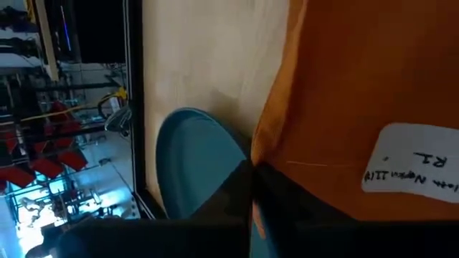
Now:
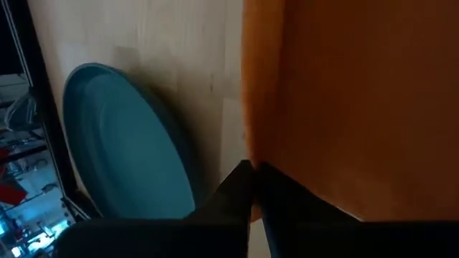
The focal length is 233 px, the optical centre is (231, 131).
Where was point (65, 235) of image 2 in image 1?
on the gripper
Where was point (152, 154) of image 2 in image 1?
hidden
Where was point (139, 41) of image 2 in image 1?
[241, 96]
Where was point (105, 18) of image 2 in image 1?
[213, 68]
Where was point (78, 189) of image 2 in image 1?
[146, 188]
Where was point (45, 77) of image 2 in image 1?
[142, 92]
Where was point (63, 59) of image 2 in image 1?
[162, 85]
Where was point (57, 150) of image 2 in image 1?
[137, 153]
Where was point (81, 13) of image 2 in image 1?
[190, 57]
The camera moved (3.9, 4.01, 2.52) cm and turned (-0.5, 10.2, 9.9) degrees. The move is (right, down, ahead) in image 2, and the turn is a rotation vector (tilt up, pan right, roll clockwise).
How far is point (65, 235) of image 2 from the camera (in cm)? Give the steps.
In image 1: it moves with the camera, so can't triangulate
Estimated depth: about 3.5 cm
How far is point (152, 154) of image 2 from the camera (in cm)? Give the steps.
In image 1: hidden, so can't triangulate
Estimated depth: about 21.1 cm
